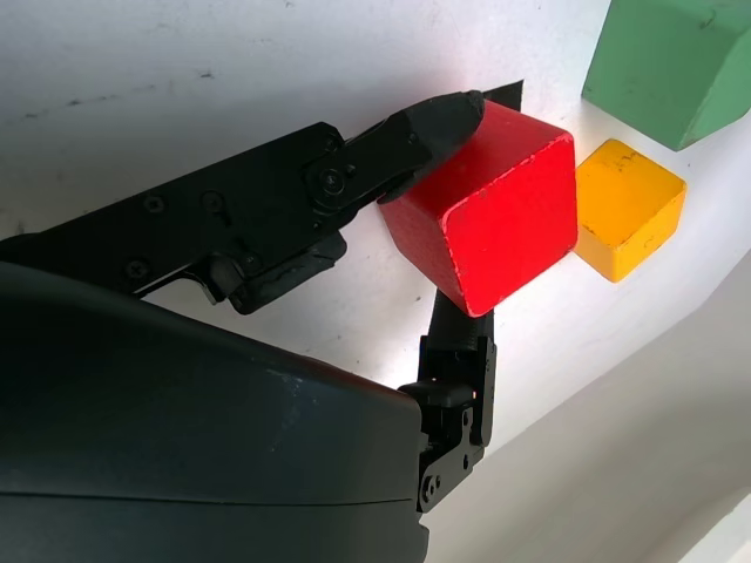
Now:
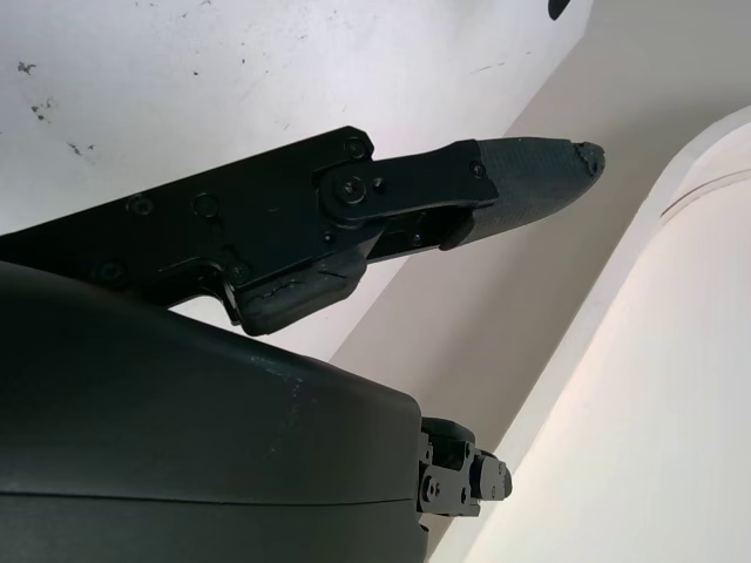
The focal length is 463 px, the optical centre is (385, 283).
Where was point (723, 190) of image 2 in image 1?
out of view
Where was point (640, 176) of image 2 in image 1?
[728, 464]
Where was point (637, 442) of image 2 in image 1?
out of view
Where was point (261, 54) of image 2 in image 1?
[376, 366]
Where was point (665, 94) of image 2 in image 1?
out of view
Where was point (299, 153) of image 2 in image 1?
on the gripper
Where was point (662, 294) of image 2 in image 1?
out of view
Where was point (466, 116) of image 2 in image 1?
[560, 378]
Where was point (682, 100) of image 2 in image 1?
out of view
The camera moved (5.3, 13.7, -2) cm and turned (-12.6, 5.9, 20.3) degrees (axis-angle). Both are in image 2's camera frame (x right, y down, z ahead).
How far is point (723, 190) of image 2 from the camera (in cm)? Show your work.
Same point in image 1: out of view, so can't triangulate
Depth by eye ≈ 88.2 cm
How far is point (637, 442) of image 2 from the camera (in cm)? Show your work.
Same point in image 1: out of view, so can't triangulate
Depth by eye ≈ 74.1 cm
